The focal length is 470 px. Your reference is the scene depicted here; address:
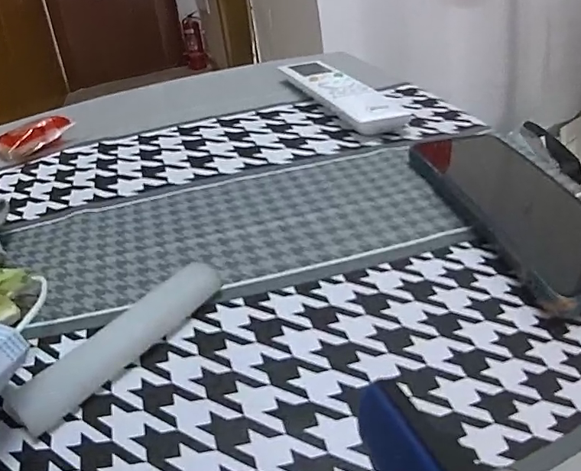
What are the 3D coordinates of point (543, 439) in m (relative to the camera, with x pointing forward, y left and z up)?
(0.142, -0.098, -0.070)

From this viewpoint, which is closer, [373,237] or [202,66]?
[373,237]

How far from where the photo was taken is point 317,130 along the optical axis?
1.227 feet

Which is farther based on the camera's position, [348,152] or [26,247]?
[348,152]

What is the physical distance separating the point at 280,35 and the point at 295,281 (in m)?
1.66

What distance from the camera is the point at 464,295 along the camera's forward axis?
207 mm

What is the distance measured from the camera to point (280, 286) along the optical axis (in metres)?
0.22

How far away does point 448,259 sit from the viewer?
229 millimetres

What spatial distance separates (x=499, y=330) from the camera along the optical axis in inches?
7.41

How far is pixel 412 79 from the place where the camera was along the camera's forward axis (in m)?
1.47

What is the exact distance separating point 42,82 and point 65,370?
3.18 metres

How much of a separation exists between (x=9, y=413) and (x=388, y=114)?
12.49 inches

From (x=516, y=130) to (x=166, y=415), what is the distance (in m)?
1.86

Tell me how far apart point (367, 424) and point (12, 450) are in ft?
0.43

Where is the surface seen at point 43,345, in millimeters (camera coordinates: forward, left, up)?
(189, 111, -51)

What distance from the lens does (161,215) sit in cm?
27.8

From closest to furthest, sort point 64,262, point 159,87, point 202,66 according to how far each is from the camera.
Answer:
point 64,262, point 159,87, point 202,66

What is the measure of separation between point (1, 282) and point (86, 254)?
6.7cm

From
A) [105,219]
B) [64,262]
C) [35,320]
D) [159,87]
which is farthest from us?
[159,87]

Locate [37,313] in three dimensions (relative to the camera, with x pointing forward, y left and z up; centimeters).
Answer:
(20.7, 12.5, -4.0)

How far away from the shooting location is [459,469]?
80 mm

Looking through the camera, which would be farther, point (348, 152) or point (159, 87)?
point (159, 87)

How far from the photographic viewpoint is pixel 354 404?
0.535 ft
